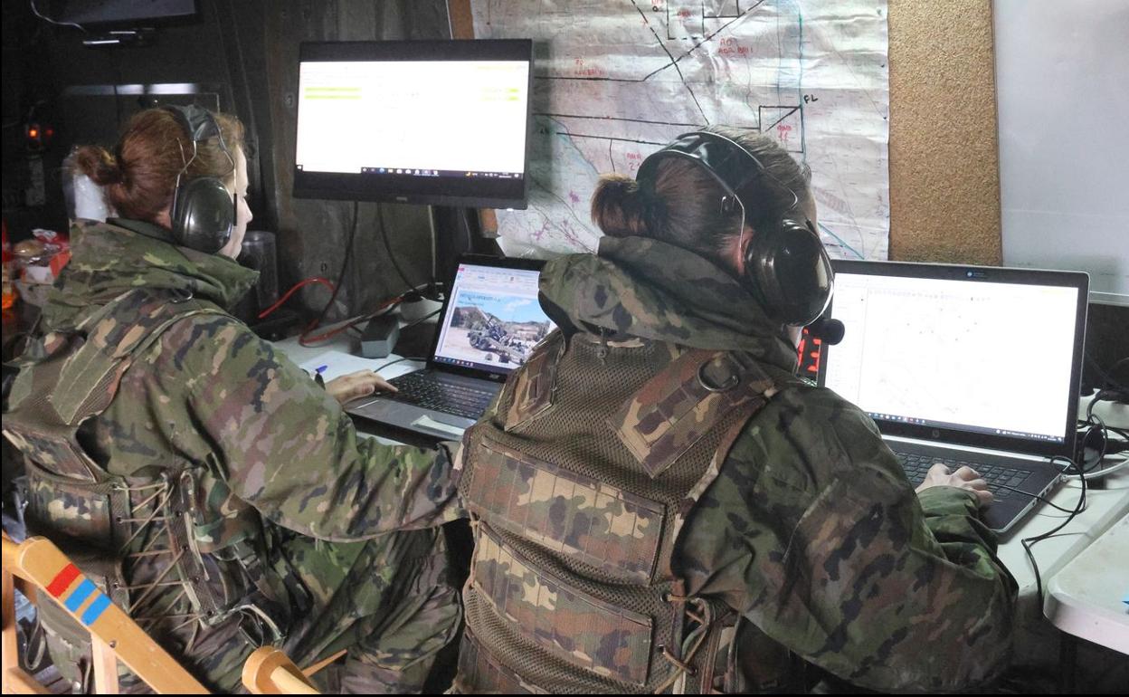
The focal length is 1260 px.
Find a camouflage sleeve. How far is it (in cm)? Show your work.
Pixel: (852, 554)
Opposite edges: (728, 459), (1001, 666)
Apparent size = sqrt((1001 - 728)^2 + (666 - 459)^2) = 343 px
Actual size: about 35.4 cm
Depth = focal length * actual size / apparent size = 1260 * 35.4 / 343 = 130.0 cm
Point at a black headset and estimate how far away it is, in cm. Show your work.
Pixel: (773, 246)
Opposite edges: (686, 133), (823, 310)
Apparent size = sqrt((823 - 686)^2 + (310 - 133)^2) = 224 px
Actual size: about 24.4 cm
Depth = focal length * actual size / apparent size = 1260 * 24.4 / 224 = 137.2 cm
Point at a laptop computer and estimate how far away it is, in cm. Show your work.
Pixel: (965, 368)
Opposite edges: (834, 269), (1074, 445)
Apparent size = sqrt((1074 - 834)^2 + (445 - 269)^2) = 298 px
Actual size: about 42.4 cm
Depth = focal length * actual size / apparent size = 1260 * 42.4 / 298 = 179.3 cm
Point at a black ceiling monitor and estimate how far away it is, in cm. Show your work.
Pixel: (415, 121)
Opposite edges: (298, 123), (528, 121)
Apparent size = sqrt((528 - 298)^2 + (123 - 121)^2) = 230 px
Actual size: about 42.4 cm
Depth = focal length * actual size / apparent size = 1260 * 42.4 / 230 = 232.3 cm
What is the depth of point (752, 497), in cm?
130.8
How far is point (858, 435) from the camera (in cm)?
132.2
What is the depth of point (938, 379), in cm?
183.2
